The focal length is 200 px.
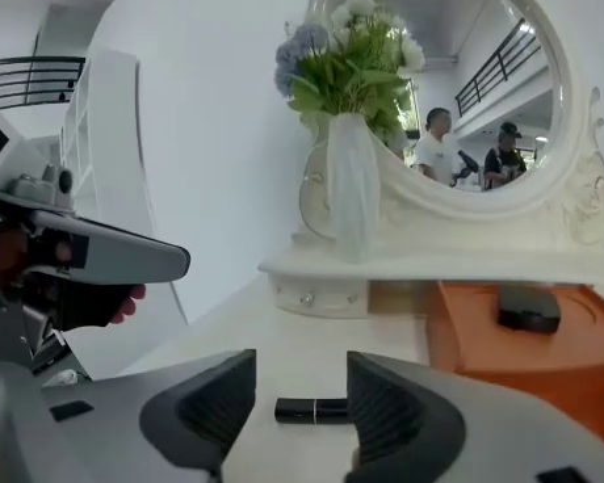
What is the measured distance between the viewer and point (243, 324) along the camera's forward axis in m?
0.32

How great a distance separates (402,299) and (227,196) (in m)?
0.56

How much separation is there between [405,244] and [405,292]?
0.09 m

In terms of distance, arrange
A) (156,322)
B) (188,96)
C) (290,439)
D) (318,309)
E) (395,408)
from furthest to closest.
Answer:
(156,322) → (188,96) → (318,309) → (290,439) → (395,408)

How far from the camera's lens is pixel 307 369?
0.21 m

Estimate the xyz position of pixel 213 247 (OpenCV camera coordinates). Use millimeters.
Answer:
(-333, 20, 707)

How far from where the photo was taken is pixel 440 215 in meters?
0.29

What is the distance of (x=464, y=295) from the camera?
19.4 cm

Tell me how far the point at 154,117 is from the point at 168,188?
13.36 inches

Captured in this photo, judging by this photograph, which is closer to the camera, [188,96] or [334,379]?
[334,379]

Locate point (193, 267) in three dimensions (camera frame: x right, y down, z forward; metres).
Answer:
(-0.482, 0.109, 0.810)

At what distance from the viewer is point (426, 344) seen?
217 mm

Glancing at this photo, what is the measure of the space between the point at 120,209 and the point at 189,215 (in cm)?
38.0

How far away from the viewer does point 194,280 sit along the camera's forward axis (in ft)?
2.75

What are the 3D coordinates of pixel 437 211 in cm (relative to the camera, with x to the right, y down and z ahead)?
(22.8, -5.2, 29.5)

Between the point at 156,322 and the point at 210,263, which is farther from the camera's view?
the point at 156,322

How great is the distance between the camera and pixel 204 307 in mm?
865

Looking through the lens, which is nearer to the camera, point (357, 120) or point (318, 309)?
point (357, 120)

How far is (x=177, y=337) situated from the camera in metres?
0.29

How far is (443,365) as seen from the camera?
0.14m

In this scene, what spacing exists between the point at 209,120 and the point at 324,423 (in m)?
0.76

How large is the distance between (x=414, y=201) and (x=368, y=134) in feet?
0.46

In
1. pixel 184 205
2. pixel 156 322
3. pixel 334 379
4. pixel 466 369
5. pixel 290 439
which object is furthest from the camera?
pixel 156 322
